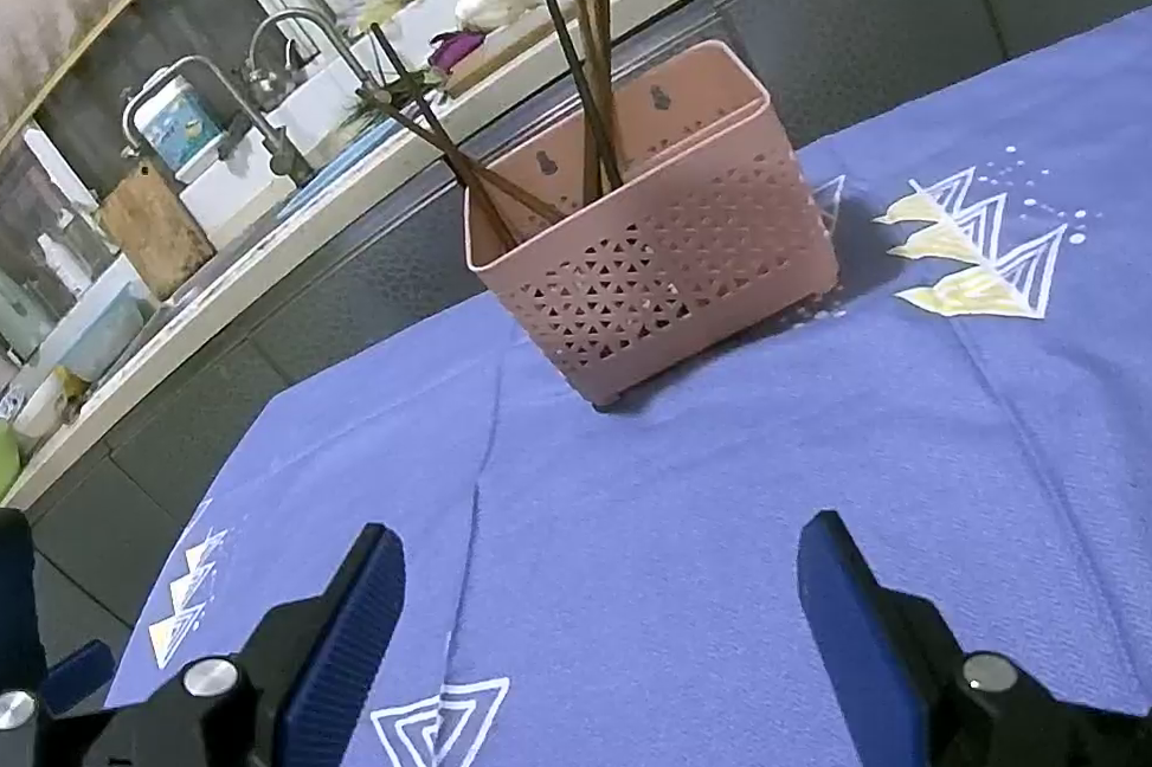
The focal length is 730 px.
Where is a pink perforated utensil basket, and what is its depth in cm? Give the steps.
Pixel: (714, 239)
Opposite edges: (500, 299), (793, 151)
Apparent span = sqrt((793 - 500)**2 + (299 - 151)**2) = 328 px
True span ~ 15.8 cm
Depth = focal length * true span / apparent span = 730 * 15.8 / 328 = 35.2 cm
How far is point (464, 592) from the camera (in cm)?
34.6
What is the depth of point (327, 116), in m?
1.30
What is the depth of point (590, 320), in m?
0.37
